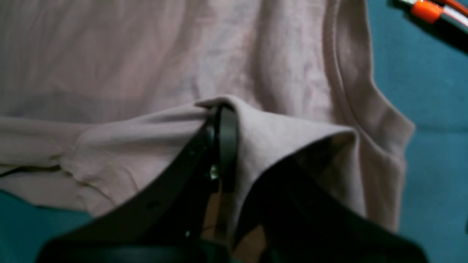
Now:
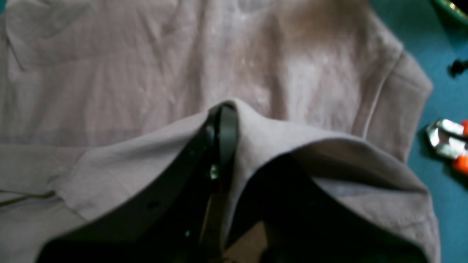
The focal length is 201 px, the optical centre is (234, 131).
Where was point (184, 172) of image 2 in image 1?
on the gripper
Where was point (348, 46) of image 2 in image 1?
out of view
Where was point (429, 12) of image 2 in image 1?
out of view
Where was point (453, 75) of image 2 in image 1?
out of view
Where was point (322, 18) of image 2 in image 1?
out of view
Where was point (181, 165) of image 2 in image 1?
on the gripper
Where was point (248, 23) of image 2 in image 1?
out of view
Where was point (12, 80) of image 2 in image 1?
out of view
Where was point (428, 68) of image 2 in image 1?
out of view
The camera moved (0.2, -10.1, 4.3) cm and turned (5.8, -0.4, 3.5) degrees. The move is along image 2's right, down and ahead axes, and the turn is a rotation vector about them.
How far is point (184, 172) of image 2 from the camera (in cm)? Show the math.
Same point in image 1: it moves with the camera, so can't triangulate
Estimated depth: about 7.1 cm
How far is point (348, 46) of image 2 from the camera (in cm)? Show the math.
Same point in image 1: out of view, so can't triangulate
Estimated depth: about 13.1 cm
